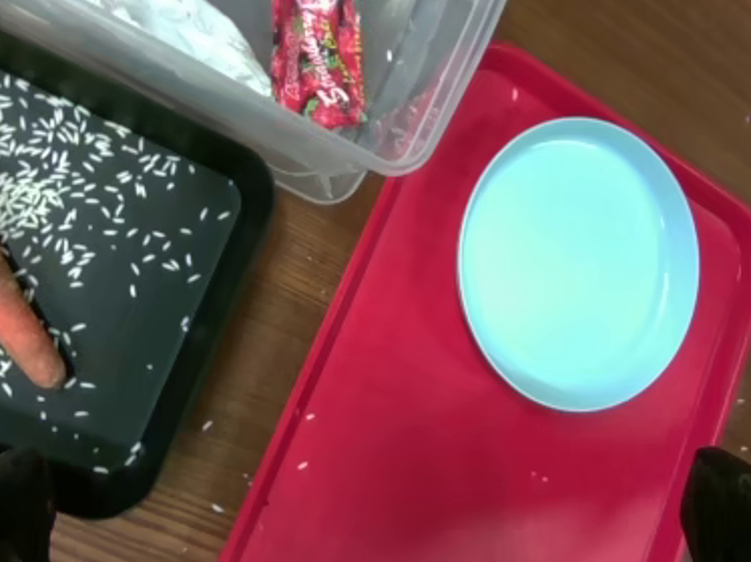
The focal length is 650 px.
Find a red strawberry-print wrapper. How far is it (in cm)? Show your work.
Location: (316, 71)
Endpoints: (273, 8), (353, 7)
Apparent span = √((353 − 273)² + (8 − 7)²) = 80 px
Real span ≈ 4.4 cm
Distance from the camera = focal length × real span / apparent span = 650 × 4.4 / 80 = 35.8 cm
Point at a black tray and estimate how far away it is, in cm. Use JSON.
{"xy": [141, 360], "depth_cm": 33.5}
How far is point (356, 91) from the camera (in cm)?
36.8
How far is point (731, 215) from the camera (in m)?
0.474
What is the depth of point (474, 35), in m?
0.296
